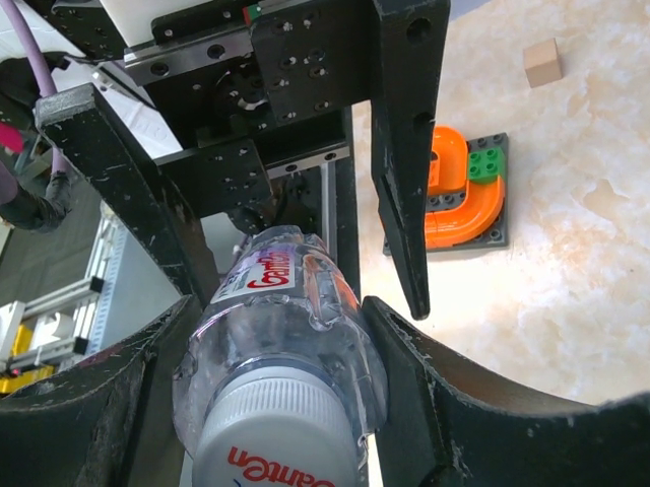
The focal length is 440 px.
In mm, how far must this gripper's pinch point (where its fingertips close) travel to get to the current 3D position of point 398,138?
70

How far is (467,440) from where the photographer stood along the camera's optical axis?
6.4 cm

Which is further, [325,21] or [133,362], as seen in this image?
[325,21]

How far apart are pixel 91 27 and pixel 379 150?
0.172 meters

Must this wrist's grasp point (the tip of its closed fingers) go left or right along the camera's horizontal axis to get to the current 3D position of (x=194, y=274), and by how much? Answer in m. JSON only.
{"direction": "left", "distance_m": 0.037}

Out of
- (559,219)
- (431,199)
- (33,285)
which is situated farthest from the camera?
(33,285)

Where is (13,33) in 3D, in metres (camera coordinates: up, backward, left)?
(0.145, -0.286, 0.215)

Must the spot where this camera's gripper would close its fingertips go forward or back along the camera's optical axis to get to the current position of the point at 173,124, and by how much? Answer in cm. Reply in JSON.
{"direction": "forward", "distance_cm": 2.4}

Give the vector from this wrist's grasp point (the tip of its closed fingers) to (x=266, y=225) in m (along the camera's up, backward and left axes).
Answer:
(0.042, -0.355, 0.054)

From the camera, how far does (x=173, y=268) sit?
0.541 feet

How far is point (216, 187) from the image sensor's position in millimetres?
193

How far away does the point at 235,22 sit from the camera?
0.457 ft

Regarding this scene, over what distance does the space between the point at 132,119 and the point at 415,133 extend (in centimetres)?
36.5

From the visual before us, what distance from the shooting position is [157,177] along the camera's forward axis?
0.519ft

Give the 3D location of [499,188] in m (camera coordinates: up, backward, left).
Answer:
(0.053, -0.429, -0.165)

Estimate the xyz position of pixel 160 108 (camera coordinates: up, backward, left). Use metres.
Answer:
(0.051, -0.162, 0.062)

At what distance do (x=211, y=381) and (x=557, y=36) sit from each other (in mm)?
551

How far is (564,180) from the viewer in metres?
0.426

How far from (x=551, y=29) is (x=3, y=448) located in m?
0.600

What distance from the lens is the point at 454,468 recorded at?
6.8 cm

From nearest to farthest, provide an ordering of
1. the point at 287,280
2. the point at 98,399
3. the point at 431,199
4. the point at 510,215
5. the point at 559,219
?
the point at 98,399, the point at 287,280, the point at 559,219, the point at 510,215, the point at 431,199

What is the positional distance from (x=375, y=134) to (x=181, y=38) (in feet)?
0.252

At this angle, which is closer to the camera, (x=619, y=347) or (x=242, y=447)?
(x=242, y=447)

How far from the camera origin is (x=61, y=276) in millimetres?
2715

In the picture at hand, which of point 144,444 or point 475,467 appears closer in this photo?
point 475,467

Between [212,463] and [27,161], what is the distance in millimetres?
3902

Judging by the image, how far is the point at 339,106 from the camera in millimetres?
170
